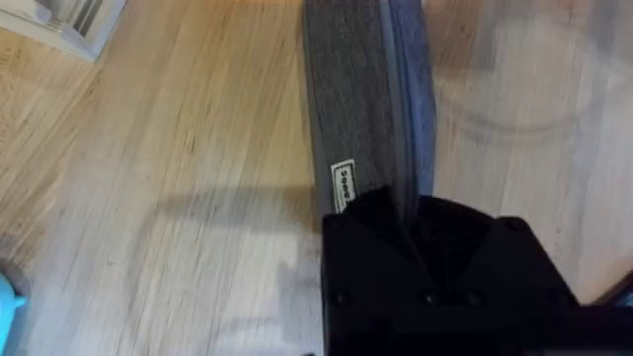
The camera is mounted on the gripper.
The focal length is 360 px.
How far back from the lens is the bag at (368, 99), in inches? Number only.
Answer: 8.2
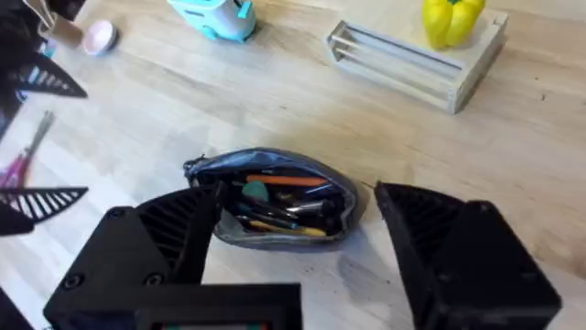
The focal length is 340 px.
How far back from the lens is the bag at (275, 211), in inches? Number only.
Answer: 16.6
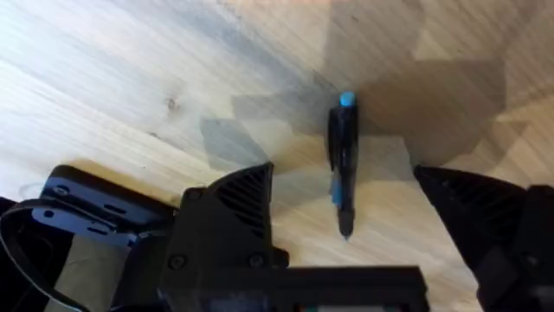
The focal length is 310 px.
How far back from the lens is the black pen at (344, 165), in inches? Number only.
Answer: 7.1
